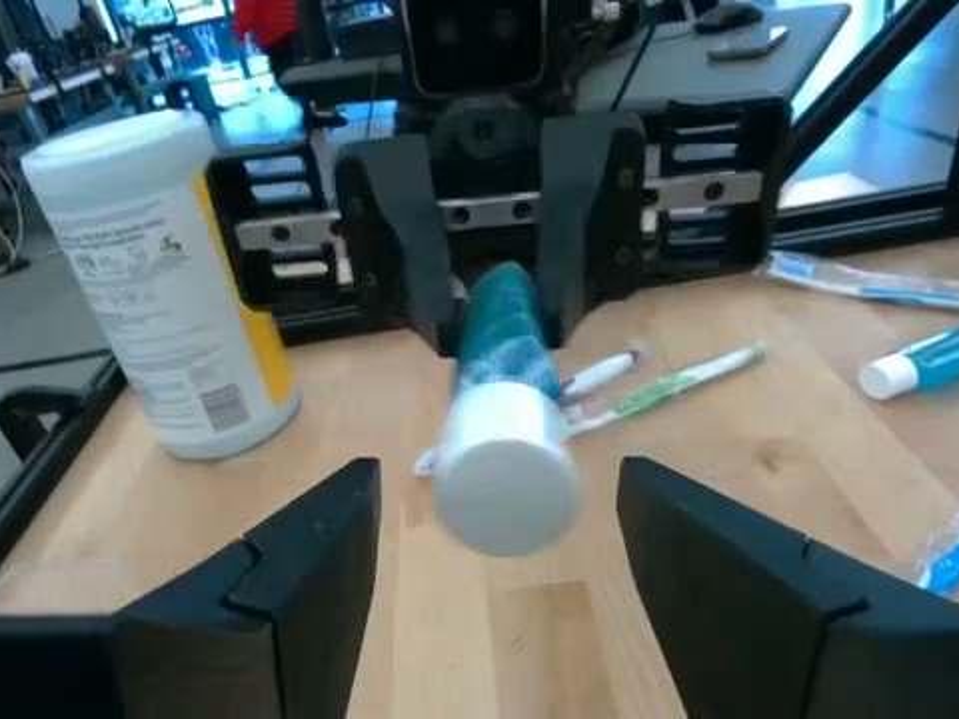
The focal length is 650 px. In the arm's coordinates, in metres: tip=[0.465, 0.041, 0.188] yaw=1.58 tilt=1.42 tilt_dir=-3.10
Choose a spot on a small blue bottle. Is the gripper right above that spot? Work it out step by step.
Small blue bottle: at (944, 358)
Going straight down, the gripper lands at: (496, 478)
Gap right in the picture ≈ 0.257 m
Gap up in the picture ≈ 0.246 m
Picture right, in the arm's axes = (cos(yaw), sin(yaw)) = (cos(1.58), sin(1.58)) = (-0.009, 1.000)
Picture up, in the arm's axes = (-sin(yaw), cos(yaw)) = (-1.000, -0.009)
Move = gap right × picture right + gap up × picture up = 0.257 × (-0.009, 1.000) + 0.246 × (-1.000, -0.009) = (-0.248, 0.255) m
New position = tip + move = (0.465, 0.041) + (-0.248, 0.255) = (0.217, 0.296) m
Distance to move = √((-0.248)² + 0.255²) = 0.356 m
Lined up (within 0.02 m)? 0.356 ≥ 0.02, so no
